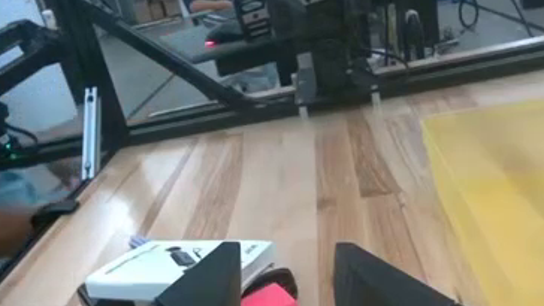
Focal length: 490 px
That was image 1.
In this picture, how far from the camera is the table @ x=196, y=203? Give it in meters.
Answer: 0.542m
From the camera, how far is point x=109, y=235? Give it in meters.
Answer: 0.516m
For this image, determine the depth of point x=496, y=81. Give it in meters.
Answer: 0.707m
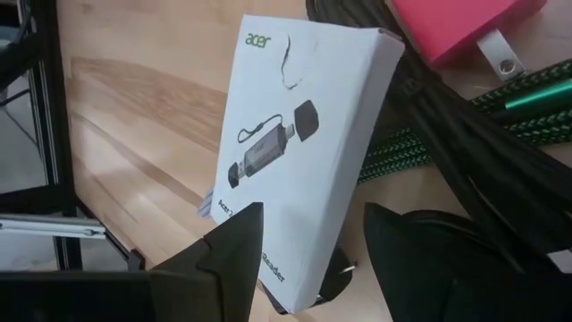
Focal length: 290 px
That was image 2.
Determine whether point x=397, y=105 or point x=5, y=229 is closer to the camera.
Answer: point x=397, y=105
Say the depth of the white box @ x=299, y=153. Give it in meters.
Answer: 0.115m
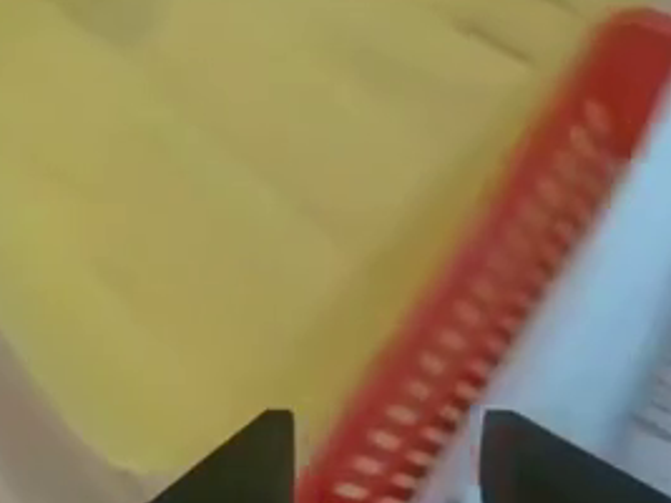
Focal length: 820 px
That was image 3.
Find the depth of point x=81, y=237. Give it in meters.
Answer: 0.285m
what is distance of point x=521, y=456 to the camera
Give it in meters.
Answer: 0.089m
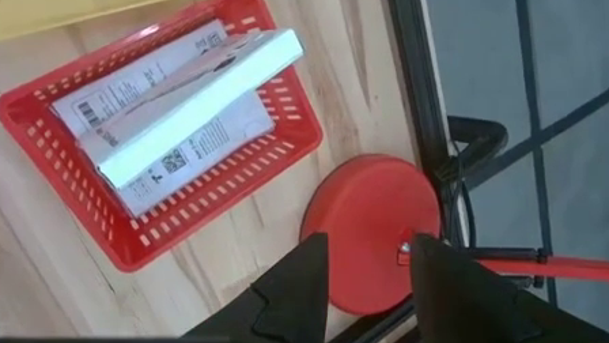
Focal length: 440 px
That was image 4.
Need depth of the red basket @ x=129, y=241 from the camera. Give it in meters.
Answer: 0.274m
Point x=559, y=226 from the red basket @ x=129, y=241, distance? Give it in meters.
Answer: 2.395m
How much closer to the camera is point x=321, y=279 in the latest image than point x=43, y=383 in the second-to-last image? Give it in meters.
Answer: 0.188m
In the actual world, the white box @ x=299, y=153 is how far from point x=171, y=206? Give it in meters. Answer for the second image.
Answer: 0.206m
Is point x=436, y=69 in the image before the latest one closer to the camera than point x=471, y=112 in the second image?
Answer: nope
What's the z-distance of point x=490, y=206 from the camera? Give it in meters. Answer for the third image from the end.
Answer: 0.094m
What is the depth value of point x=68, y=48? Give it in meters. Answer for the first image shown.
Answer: 0.737m
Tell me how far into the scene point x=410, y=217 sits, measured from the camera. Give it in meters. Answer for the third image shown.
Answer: 0.249m
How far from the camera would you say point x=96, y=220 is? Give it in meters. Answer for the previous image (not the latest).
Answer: 0.286m
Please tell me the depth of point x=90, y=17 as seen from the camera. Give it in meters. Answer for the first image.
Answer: 0.724m
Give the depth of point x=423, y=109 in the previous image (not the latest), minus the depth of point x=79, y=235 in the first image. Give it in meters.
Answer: -0.270m
